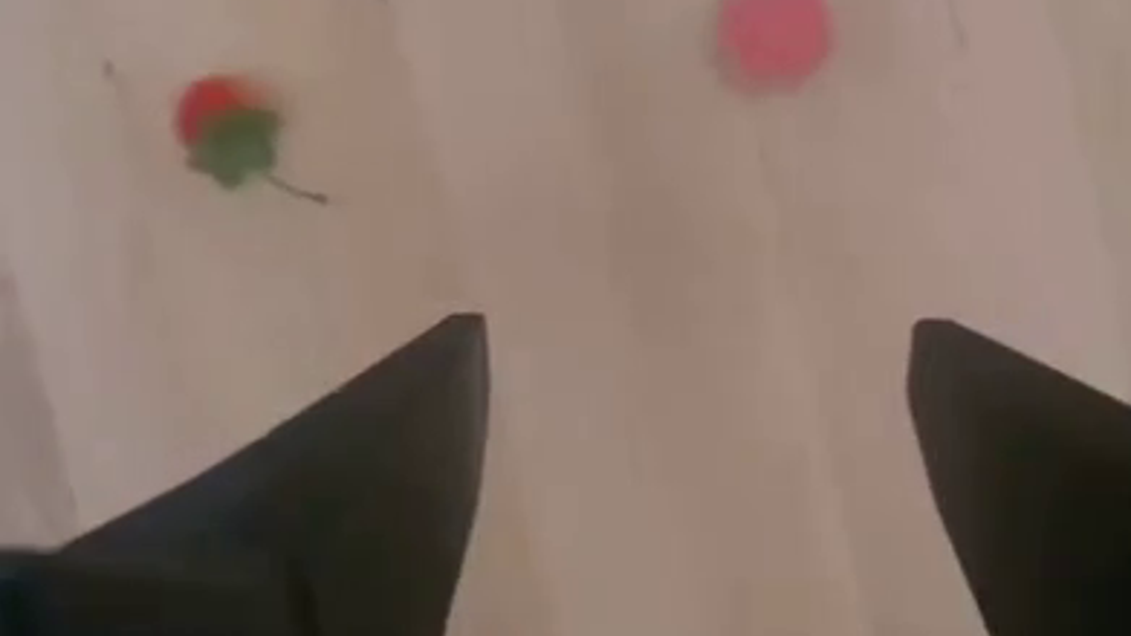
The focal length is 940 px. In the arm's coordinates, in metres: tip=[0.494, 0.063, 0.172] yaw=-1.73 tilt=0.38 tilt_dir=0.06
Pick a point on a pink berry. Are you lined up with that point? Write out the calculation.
Pink berry: pixel (776, 30)
Going straight down, the gripper lands at: (714, 291)
Offset right in the picture ≈ 0.018 m
Offset up in the picture ≈ 0.078 m
Picture right, in the arm's axes = (cos(yaw), sin(yaw)) = (cos(-1.73), sin(-1.73)) = (-0.159, -0.987)
Picture up, in the arm's axes = (-sin(yaw), cos(yaw)) = (0.987, -0.159)
Move = offset right · picture right + offset up · picture up = 0.018 · (-0.159, -0.987) + 0.078 · (0.987, -0.159) = (0.074, -0.030) m
Target = tip + move = (0.494, 0.063) + (0.074, -0.030) = (0.568, 0.033) m
Length of the move = √(0.074² + (-0.030)²) = 0.080 m
Lined up (within 0.02 m)? 0.080 ≥ 0.02, so no
